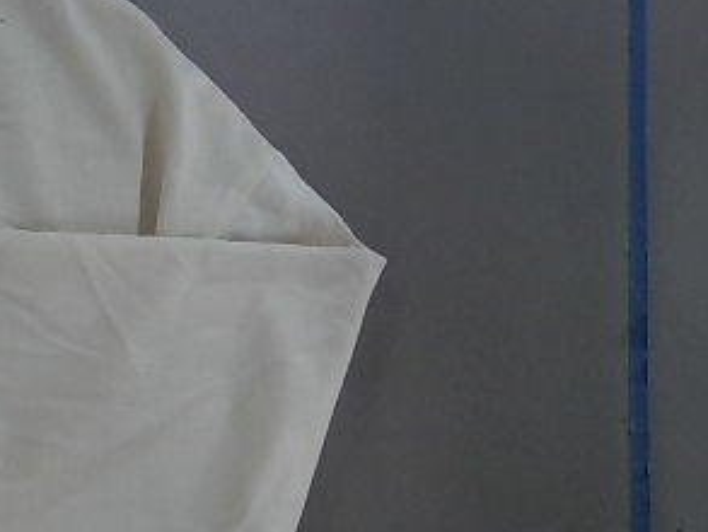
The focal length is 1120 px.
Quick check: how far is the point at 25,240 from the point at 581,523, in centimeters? 22 cm
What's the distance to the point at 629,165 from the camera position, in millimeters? 463 mm
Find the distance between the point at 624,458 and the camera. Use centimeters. 43 cm
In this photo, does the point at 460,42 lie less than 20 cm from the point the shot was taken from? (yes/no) No
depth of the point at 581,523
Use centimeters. 41 cm
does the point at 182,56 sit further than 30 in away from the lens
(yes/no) No
